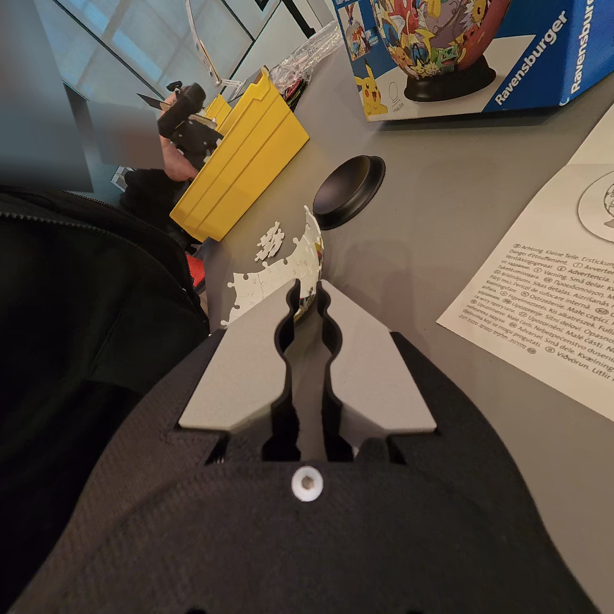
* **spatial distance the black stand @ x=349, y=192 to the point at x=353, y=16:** 13.6 cm
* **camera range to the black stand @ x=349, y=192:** 24.7 cm
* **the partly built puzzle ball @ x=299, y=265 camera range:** 23.9 cm
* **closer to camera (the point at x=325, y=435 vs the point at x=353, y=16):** The point at x=325, y=435
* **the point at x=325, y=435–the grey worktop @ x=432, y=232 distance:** 15.0 cm
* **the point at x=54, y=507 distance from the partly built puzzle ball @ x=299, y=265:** 24.0 cm
